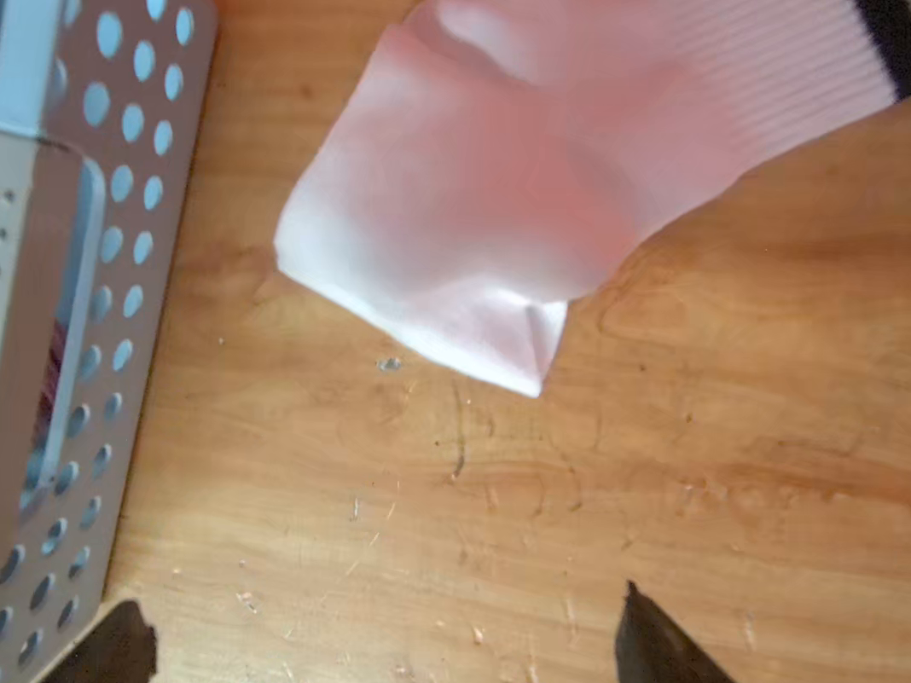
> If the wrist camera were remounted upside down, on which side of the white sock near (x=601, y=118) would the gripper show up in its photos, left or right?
Right.
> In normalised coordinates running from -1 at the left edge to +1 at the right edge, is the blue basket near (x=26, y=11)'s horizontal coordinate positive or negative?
Negative.
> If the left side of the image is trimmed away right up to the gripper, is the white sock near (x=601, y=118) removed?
No.
